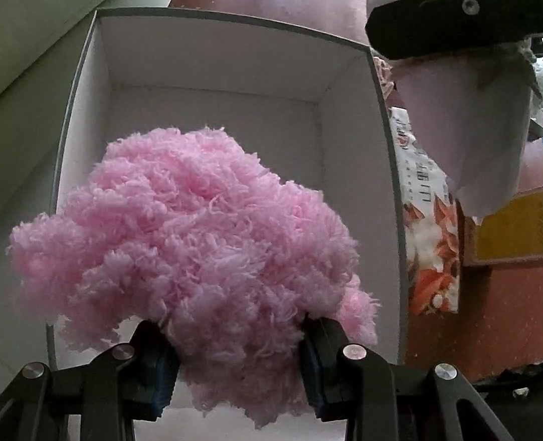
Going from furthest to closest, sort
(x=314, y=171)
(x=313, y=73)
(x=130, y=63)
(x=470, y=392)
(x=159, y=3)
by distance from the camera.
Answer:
(x=159, y=3) > (x=314, y=171) > (x=313, y=73) > (x=130, y=63) > (x=470, y=392)

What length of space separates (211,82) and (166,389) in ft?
0.75

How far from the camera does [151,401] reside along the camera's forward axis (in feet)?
0.20

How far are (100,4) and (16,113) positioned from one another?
26.2cm

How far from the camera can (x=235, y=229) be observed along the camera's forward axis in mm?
90

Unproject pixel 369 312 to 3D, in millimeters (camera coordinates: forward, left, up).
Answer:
(113, -39, -36)

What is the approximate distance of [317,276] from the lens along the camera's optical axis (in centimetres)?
9.2

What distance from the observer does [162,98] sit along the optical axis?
0.23 metres

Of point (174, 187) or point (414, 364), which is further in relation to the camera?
point (414, 364)

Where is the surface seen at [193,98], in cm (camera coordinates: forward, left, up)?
(23.8, 6.4, 10.2)

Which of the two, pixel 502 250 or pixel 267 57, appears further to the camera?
pixel 502 250

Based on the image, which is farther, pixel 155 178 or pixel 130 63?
pixel 130 63

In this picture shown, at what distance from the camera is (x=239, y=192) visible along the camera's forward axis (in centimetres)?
9.5

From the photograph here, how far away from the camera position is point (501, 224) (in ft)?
0.95

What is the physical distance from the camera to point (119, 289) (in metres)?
0.08

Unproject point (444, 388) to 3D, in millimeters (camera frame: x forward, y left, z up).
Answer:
(62, -46, -43)

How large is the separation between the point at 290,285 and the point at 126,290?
0.157 feet

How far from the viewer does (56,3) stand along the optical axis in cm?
32.2

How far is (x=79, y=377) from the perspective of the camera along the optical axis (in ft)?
0.21

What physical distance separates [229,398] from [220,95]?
0.23 meters

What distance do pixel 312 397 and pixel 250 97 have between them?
241mm

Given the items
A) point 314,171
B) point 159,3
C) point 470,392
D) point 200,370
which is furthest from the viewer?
point 159,3

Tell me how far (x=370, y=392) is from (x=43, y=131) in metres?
0.70
